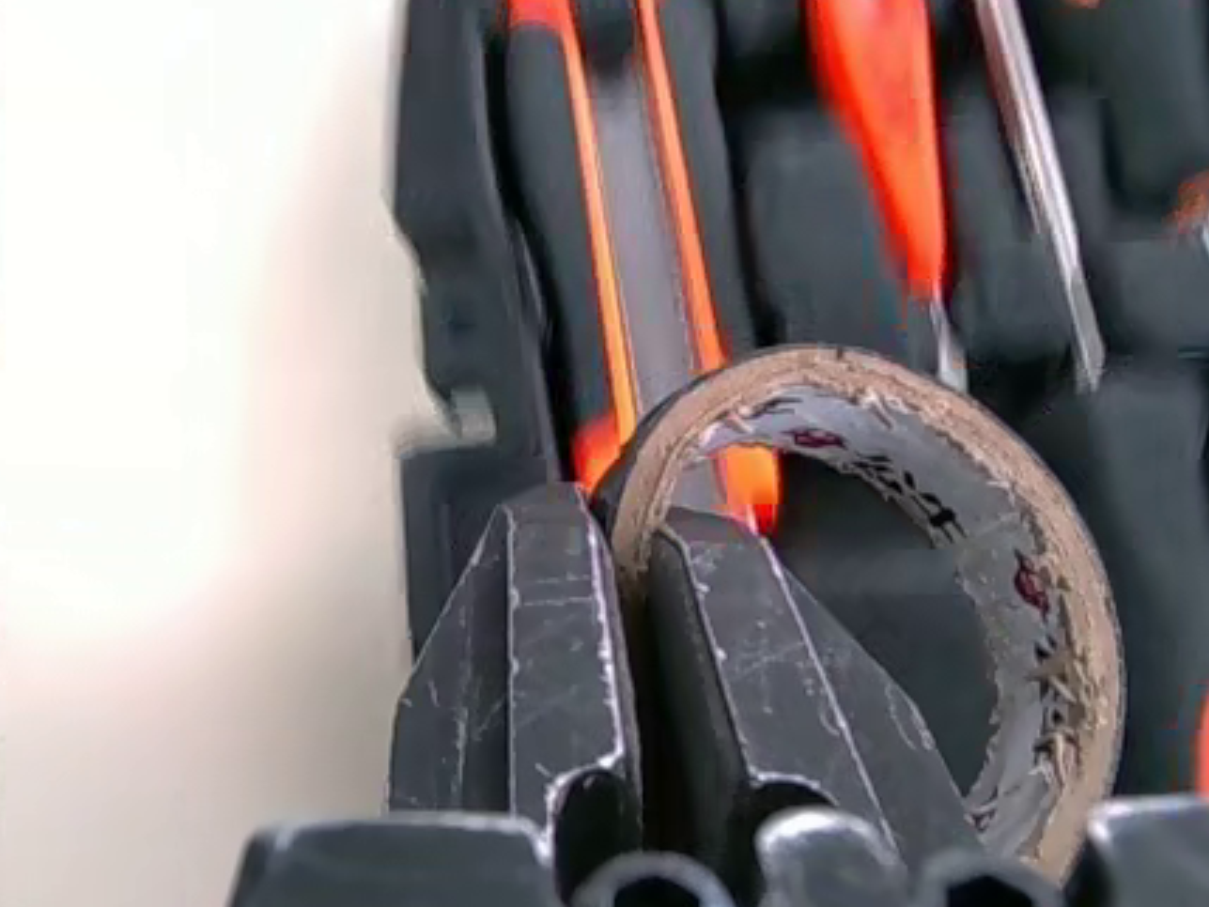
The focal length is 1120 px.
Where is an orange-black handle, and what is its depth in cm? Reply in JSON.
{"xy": [618, 153], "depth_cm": 18.0}
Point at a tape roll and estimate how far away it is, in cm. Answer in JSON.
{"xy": [844, 407], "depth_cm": 10.5}
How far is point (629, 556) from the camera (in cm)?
8.8
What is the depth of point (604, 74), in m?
0.19
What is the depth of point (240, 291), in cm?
20.6
